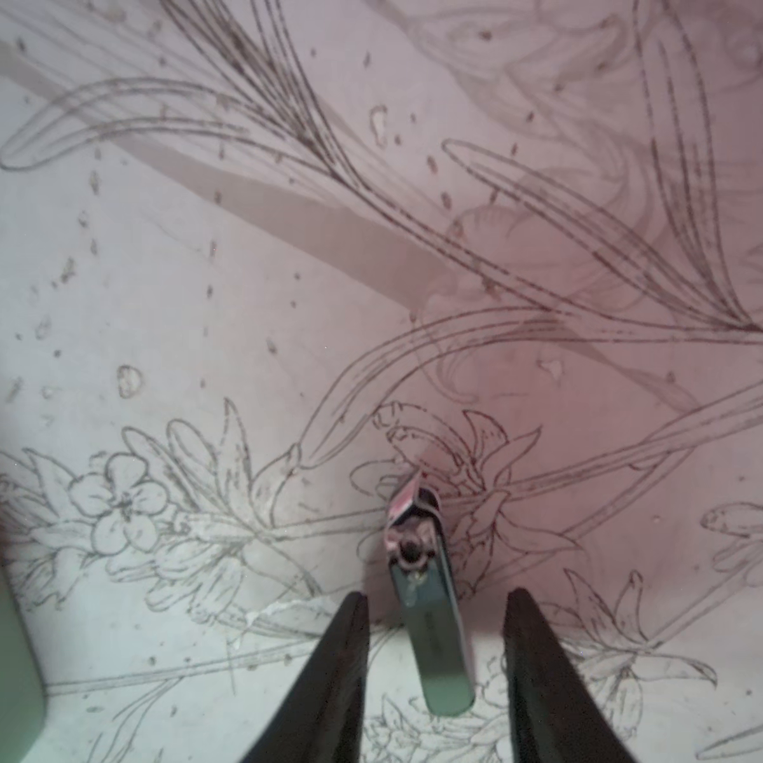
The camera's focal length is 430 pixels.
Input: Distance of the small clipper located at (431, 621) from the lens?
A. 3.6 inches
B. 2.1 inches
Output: A
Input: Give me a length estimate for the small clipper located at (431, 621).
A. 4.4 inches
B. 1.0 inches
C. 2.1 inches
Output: C
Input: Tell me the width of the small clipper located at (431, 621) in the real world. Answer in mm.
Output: 12 millimetres
